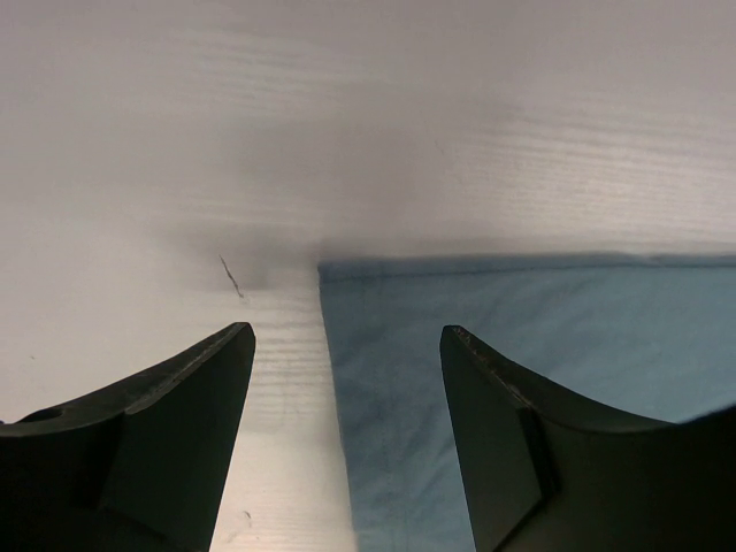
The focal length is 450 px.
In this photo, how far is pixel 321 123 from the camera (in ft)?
0.487

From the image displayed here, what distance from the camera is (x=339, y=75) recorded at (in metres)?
0.143

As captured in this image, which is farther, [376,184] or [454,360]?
[376,184]

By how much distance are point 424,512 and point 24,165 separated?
8.48 inches

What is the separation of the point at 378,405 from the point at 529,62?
13.9 cm

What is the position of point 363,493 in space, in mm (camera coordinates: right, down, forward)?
(0, 97, 206)

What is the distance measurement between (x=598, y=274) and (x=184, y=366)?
150mm

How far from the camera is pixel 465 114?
14.9 centimetres

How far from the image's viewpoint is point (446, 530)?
21.7 cm

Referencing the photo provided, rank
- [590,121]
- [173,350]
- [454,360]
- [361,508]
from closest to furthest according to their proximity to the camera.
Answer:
[454,360]
[590,121]
[173,350]
[361,508]

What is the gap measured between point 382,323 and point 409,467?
0.074 m

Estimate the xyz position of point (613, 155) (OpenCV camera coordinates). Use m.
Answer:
(0.088, -0.045, 0.156)

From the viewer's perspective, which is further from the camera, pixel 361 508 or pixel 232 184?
pixel 361 508

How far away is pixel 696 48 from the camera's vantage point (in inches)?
5.72

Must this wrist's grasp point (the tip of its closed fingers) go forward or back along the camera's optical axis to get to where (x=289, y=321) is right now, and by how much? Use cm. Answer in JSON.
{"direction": "forward", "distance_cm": 2.4}

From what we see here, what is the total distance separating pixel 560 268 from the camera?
0.170m

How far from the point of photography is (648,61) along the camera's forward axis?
146 millimetres

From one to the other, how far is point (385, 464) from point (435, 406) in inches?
1.44

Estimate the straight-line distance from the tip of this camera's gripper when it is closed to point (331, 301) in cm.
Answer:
2.5

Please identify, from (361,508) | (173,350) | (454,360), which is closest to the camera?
(454,360)

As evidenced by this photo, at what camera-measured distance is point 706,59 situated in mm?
147

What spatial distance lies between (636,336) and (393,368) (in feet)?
0.329

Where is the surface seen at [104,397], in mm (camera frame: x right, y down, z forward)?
(-50, 22, 85)

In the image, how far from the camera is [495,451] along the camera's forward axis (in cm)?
9.2

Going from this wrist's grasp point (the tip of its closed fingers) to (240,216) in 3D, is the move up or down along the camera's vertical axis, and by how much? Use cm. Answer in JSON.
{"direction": "up", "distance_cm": 4.0}

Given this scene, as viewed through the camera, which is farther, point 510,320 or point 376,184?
point 510,320

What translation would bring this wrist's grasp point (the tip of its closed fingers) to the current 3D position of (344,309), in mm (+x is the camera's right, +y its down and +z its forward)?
(-2, -7, 23)
